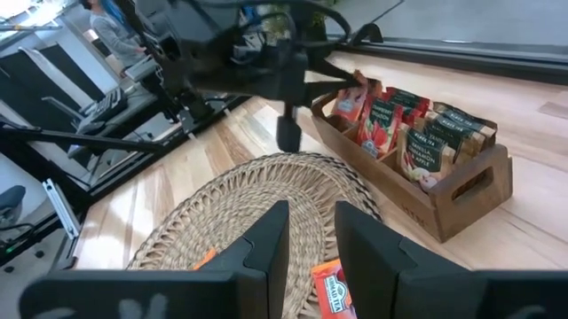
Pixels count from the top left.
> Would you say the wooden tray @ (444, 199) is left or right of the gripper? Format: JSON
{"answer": "right"}
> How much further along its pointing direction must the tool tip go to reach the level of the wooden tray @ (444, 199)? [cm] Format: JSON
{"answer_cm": 10.2}
